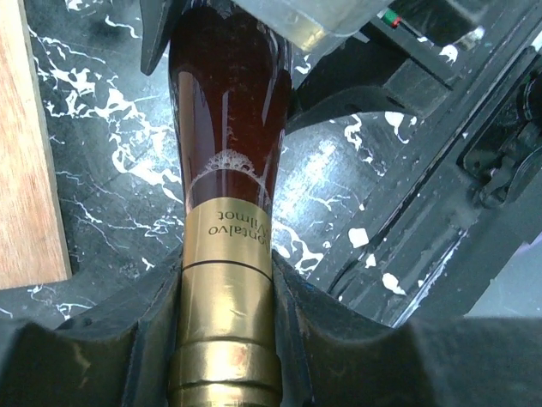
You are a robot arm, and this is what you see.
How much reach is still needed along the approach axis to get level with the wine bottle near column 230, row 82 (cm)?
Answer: 6.2 centimeters more.
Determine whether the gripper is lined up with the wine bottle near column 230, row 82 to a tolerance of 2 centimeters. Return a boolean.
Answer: false
